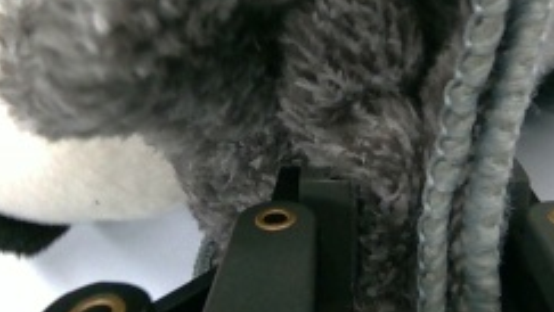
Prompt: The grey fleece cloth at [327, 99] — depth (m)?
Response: Approx. 0.078 metres

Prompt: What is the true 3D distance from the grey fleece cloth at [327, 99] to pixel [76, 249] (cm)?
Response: Approx. 14.6 centimetres

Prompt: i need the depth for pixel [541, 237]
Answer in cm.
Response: Approx. 6.4 centimetres

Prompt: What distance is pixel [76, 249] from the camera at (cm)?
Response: Approx. 19.4 centimetres

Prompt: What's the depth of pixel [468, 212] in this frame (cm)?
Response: Approx. 7.1 centimetres

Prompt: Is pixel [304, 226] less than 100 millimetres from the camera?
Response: Yes

